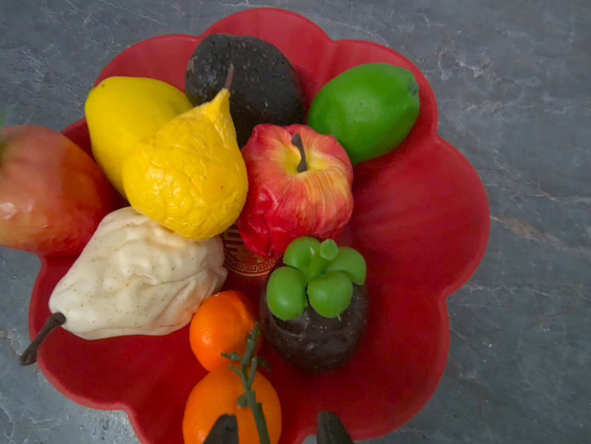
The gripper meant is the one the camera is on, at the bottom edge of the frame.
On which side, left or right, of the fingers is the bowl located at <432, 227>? right
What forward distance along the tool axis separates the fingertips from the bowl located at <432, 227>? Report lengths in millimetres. 96 millimetres
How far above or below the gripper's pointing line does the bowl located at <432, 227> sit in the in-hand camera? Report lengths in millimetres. up 27 millimetres
